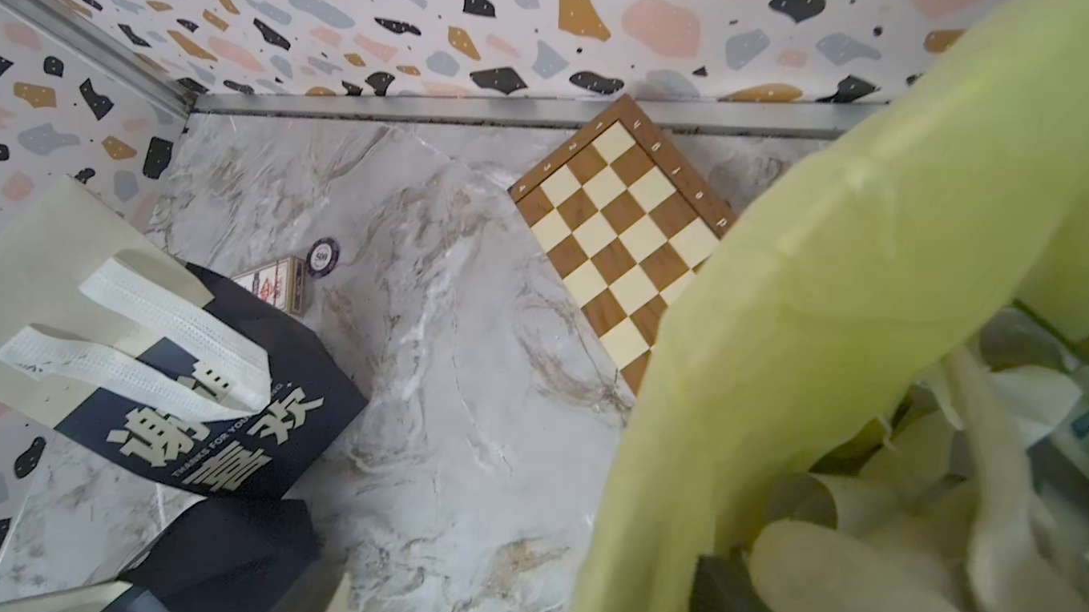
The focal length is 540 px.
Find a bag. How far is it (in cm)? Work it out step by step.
Location: (106, 339)
Edges: (79, 443), (172, 260)
Apparent size = √((172 − 79)² + (443 − 260)²) = 205 px
Physical size ≈ 12.6 cm
Depth = focal length × physical size ÷ apparent size = 540 × 12.6 ÷ 205 = 33.2 cm
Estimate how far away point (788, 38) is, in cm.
37.0
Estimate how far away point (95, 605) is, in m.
0.290
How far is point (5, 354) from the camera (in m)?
0.297
